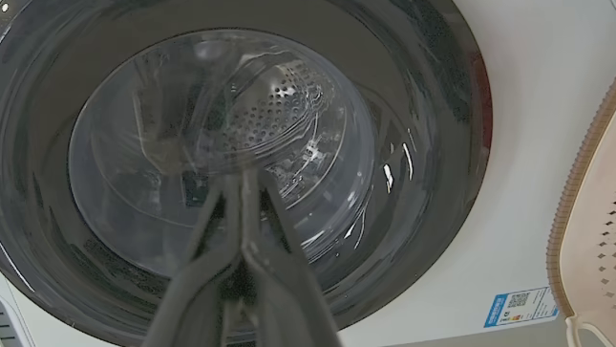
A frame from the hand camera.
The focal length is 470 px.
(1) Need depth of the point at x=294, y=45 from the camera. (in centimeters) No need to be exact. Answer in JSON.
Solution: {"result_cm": 39}
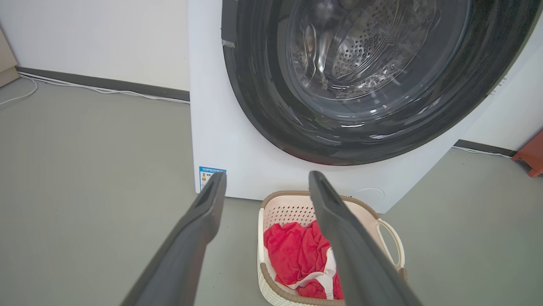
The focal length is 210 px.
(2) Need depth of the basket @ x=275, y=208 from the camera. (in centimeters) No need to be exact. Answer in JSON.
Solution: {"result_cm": 53}
